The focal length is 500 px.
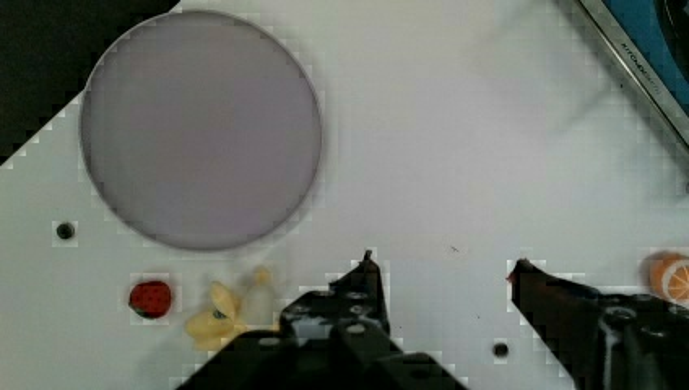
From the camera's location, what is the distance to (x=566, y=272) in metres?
0.532
